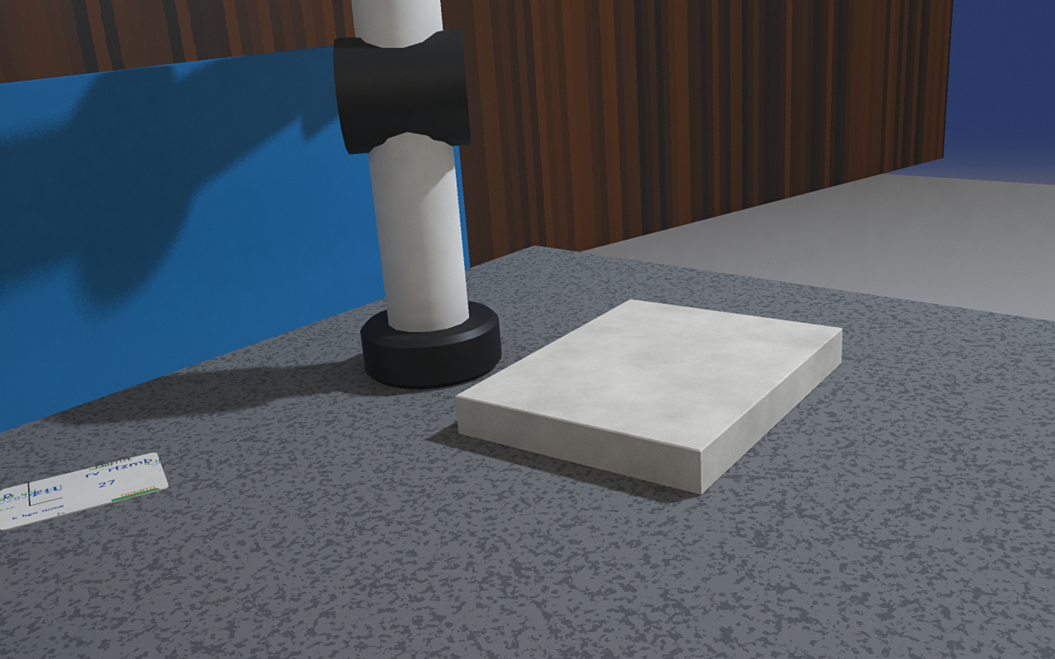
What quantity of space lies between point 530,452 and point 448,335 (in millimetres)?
129

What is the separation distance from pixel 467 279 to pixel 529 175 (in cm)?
270.9

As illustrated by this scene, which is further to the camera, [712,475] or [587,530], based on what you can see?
[712,475]

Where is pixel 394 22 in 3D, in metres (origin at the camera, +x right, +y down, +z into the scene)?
(-0.082, -0.190, 0.622)

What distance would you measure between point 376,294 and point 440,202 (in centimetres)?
37.9

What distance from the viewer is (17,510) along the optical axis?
548mm

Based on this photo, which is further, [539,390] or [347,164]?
[347,164]

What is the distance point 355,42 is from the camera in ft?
2.069

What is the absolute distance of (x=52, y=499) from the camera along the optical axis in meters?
0.557

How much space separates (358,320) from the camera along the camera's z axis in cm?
83.1

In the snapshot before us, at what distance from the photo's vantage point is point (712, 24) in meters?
3.931

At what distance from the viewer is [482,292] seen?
2.893ft

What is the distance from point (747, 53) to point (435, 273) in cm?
370.3

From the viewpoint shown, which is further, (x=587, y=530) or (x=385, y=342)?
(x=385, y=342)

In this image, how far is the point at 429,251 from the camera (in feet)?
2.176

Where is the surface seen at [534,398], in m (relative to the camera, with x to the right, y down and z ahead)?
(0.004, 0.040, 0.581)

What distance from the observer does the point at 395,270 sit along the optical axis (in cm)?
67.1

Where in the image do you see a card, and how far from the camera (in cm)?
(80, 490), 56.5 cm
